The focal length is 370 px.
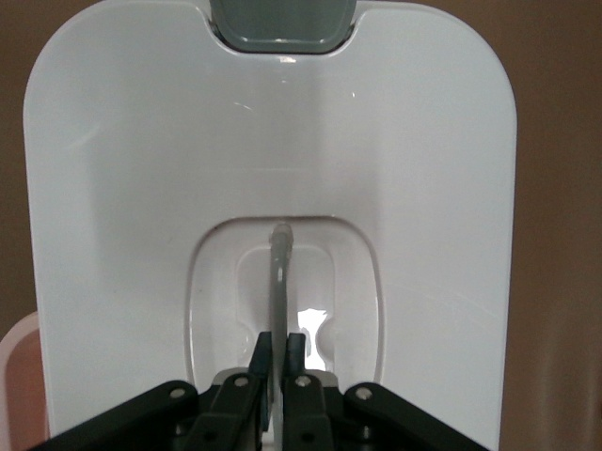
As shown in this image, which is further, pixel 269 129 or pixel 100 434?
pixel 269 129

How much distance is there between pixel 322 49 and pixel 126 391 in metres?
0.18

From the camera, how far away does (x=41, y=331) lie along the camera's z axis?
0.17m

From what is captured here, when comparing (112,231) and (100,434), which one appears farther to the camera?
(112,231)

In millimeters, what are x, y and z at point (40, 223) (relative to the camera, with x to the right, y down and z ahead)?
(-118, -3, 162)

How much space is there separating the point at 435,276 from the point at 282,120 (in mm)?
102

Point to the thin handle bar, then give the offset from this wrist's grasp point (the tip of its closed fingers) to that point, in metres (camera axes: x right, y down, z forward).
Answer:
(279, 272), offset (0.000, -0.043, -0.001)

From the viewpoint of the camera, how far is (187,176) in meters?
0.17

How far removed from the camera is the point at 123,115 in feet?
0.52

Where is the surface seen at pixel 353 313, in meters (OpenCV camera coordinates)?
(0.023, 0.040, 0.173)

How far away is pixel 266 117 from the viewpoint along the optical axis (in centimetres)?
16.3

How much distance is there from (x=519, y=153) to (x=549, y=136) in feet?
0.14

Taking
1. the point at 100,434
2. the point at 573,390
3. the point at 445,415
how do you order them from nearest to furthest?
1. the point at 100,434
2. the point at 445,415
3. the point at 573,390

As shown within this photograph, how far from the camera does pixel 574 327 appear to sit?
0.46 metres

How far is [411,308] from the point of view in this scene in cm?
17.3

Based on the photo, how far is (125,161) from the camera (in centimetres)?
16.2

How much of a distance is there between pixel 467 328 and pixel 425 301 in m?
0.03

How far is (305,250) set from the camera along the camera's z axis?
171 mm
